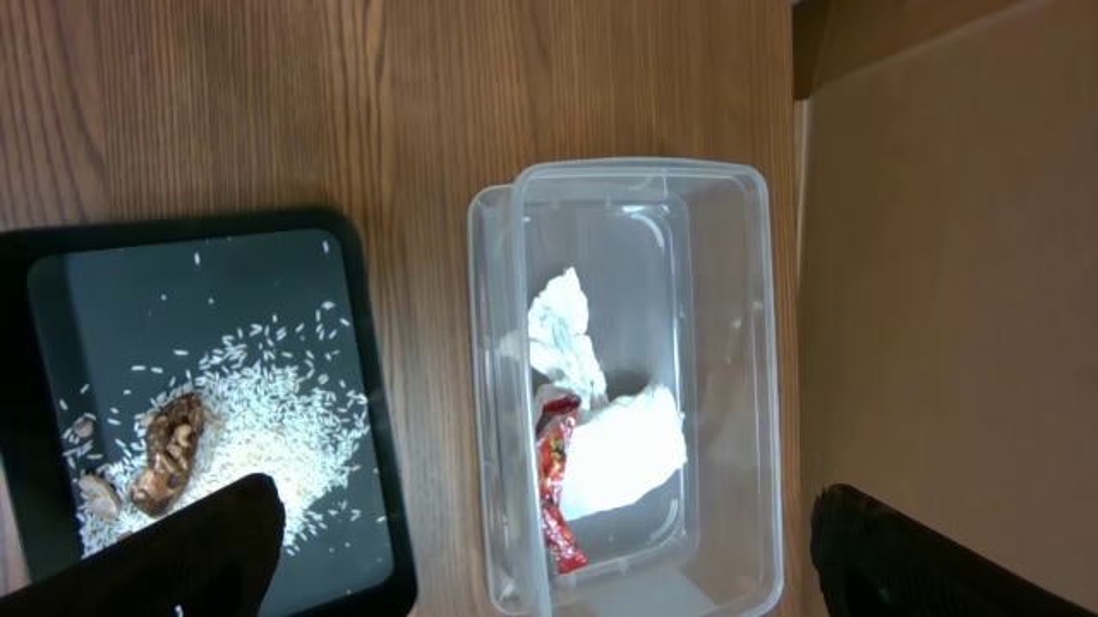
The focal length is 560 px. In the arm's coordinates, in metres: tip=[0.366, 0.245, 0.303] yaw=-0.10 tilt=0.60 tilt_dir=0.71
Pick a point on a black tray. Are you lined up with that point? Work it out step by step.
Black tray: at (90, 292)
Spot straight below the gripper: (352, 344)
Error right in the picture ≈ -0.143 m
Error up in the picture ≈ 0.033 m
Picture right, in the arm's axes = (cos(yaw), sin(yaw)) = (cos(-0.10), sin(-0.10)) = (0.995, -0.100)
Picture up, in the arm's axes = (-sin(yaw), cos(yaw)) = (0.100, 0.995)
Move = error right · picture right + error up · picture up = -0.143 · (0.995, -0.100) + 0.033 · (0.100, 0.995) = (-0.139, 0.047) m
New position = tip + move = (0.366, 0.245) + (-0.139, 0.047) = (0.227, 0.292) m
Distance to move = √((-0.139)² + 0.047²) = 0.147 m
Lined up (within 0.02 m)? 0.147 ≥ 0.02, so no
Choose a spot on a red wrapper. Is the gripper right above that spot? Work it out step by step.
Red wrapper: at (561, 410)
Spot straight below the gripper: (352, 344)
Error right in the picture ≈ 0.128 m
Error up in the picture ≈ -0.043 m
Picture right, in the arm's axes = (cos(yaw), sin(yaw)) = (cos(-0.10), sin(-0.10)) = (0.995, -0.100)
Picture up, in the arm's axes = (-sin(yaw), cos(yaw)) = (0.100, 0.995)
Move = error right · picture right + error up · picture up = 0.128 · (0.995, -0.100) + (-0.043) · (0.100, 0.995) = (0.123, -0.056) m
New position = tip + move = (0.366, 0.245) + (0.123, -0.056) = (0.489, 0.189) m
Distance to move = √(0.123² + (-0.056)²) = 0.135 m
Lined up (within 0.02 m)? 0.135 ≥ 0.02, so no
